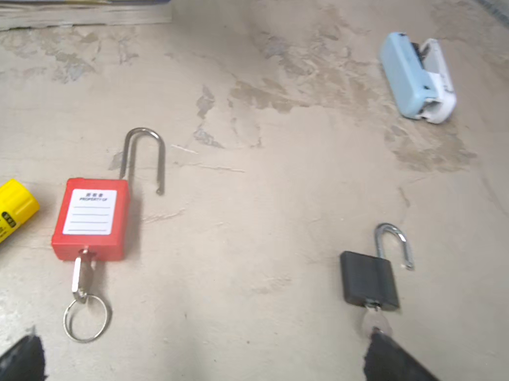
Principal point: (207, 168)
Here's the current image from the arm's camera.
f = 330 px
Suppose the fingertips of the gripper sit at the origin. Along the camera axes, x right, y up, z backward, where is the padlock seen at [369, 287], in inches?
(3.9, -0.6, -4.1)
